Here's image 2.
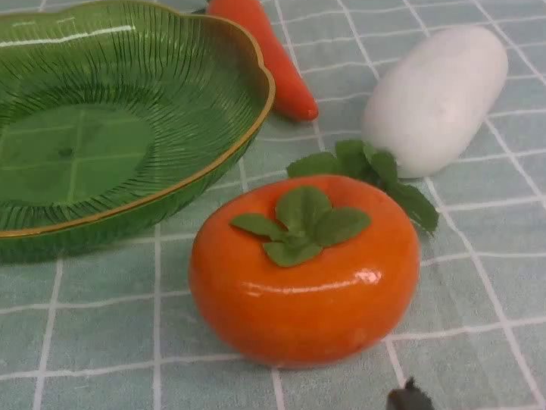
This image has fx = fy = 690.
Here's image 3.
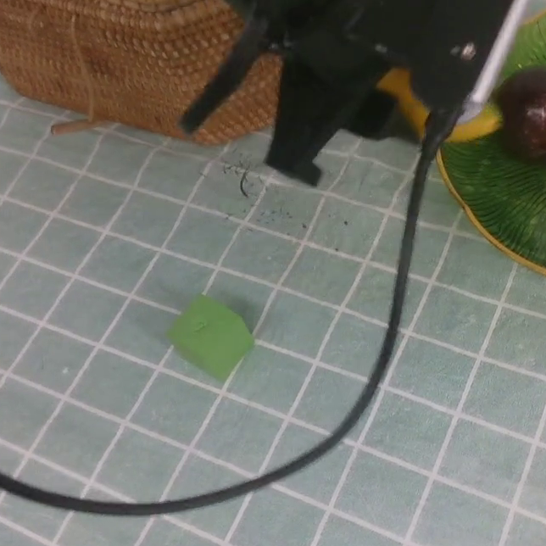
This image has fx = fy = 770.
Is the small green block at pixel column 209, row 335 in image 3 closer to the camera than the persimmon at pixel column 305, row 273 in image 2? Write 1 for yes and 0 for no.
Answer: 0
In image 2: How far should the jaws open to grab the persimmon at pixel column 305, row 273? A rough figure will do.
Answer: about 3in
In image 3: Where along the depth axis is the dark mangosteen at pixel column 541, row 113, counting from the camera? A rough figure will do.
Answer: about 20in
